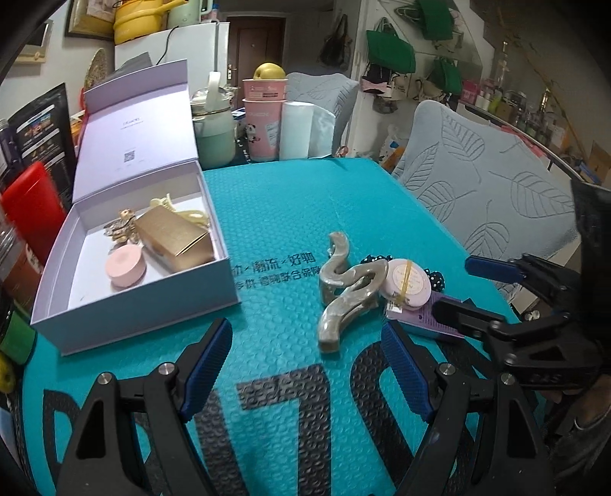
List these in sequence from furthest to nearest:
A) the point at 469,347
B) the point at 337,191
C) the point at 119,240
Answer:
the point at 337,191 → the point at 119,240 → the point at 469,347

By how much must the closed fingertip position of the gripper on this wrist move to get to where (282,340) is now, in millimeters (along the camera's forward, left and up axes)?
(57, 18, -34)

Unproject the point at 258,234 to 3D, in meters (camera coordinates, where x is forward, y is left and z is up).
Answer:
(0.279, 0.055, 0.029)

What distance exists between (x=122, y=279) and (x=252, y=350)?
15.5cm

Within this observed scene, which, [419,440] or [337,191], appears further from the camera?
[337,191]

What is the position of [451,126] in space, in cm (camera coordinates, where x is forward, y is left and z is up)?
(37.3, -31.8, 28.6)

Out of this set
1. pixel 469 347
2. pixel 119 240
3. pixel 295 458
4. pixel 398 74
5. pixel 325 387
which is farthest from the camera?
pixel 398 74

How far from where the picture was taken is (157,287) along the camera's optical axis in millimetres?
152

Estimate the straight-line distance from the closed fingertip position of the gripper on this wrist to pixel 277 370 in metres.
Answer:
0.069

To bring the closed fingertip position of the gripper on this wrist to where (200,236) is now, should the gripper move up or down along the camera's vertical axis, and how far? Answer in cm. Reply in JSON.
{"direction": "up", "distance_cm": 5.6}

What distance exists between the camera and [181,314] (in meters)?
0.182

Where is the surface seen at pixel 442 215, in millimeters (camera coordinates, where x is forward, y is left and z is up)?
(401, -272, 85)

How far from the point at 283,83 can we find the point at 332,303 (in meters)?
0.399

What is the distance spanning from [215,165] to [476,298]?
47.9cm

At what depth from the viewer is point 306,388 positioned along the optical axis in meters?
0.160

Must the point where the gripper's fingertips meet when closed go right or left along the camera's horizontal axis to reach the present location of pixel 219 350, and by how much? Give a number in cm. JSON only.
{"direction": "left", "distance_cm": 3.8}

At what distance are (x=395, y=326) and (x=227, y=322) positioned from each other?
8.2cm

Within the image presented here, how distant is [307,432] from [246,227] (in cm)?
23.5

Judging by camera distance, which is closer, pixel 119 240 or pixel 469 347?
pixel 469 347

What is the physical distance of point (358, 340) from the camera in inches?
7.60

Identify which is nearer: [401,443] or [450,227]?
[401,443]

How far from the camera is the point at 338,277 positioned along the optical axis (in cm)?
19.6

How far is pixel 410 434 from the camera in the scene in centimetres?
13.2

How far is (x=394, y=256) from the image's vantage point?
0.272m

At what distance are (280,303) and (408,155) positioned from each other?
46.6 centimetres

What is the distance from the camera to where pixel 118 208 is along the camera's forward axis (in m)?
0.271

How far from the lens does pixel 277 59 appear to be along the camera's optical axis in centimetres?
267.4
